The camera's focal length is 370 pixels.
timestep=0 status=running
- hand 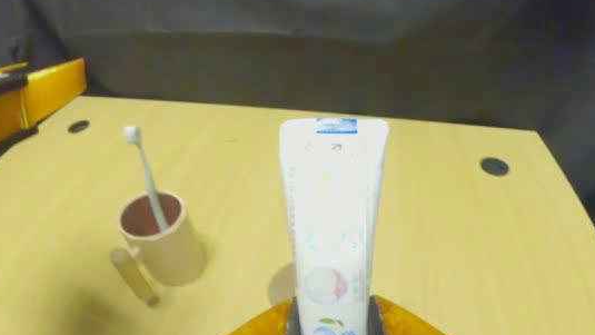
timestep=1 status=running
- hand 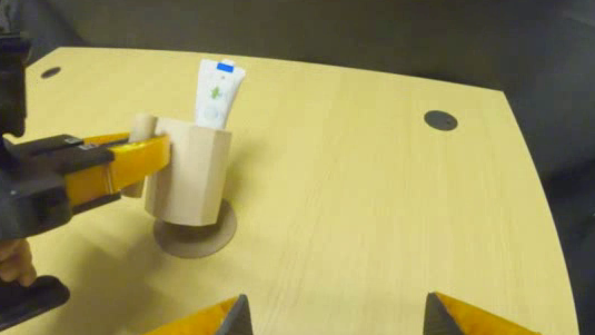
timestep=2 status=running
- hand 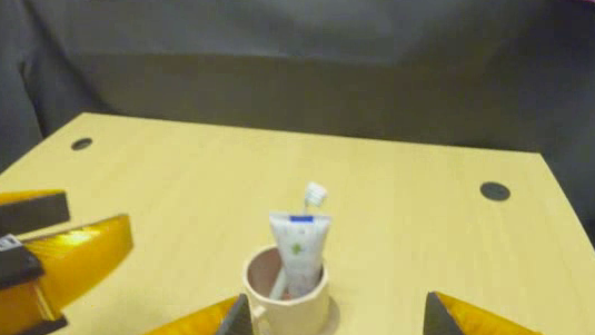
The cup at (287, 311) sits 11 in from the camera.
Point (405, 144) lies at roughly 26 in from the camera.
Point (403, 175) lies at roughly 23 in from the camera.
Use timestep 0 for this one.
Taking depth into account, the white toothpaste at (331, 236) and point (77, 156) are 25 in apart.
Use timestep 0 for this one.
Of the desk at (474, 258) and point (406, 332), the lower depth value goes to point (406, 332).
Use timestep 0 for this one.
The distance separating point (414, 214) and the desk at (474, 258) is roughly 4 in.
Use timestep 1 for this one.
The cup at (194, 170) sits 12 in from the camera.
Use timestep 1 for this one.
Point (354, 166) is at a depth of 17 in.
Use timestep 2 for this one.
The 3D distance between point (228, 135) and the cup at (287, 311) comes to 19 in.
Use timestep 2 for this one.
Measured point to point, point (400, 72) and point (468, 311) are 21 in apart.
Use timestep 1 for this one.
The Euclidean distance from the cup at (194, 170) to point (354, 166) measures 9 in.
